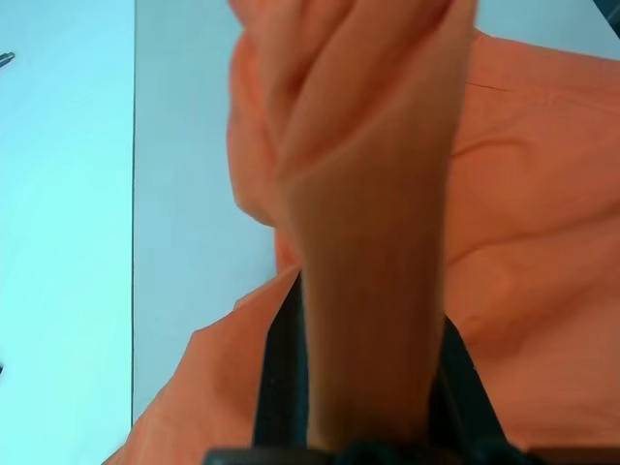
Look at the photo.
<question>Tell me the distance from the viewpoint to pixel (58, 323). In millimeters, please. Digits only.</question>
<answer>297</answer>
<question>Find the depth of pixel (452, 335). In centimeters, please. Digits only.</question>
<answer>8.1</answer>
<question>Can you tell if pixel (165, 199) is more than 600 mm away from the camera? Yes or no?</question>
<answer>No</answer>
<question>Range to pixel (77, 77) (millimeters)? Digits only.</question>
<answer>391</answer>
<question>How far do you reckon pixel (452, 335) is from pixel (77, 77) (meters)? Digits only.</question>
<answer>0.450</answer>
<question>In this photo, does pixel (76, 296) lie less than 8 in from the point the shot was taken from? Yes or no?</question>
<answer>No</answer>
